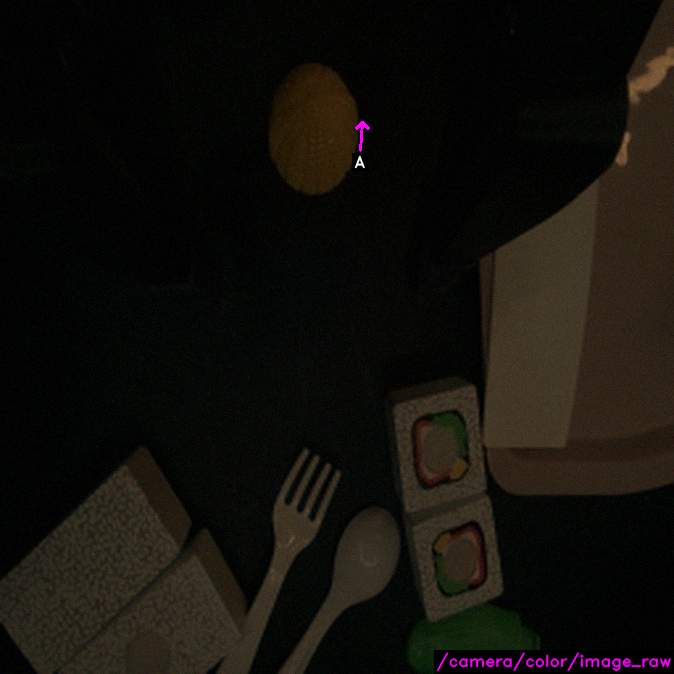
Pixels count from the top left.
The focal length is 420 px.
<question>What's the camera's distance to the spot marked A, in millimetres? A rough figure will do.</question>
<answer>174 millimetres.</answer>
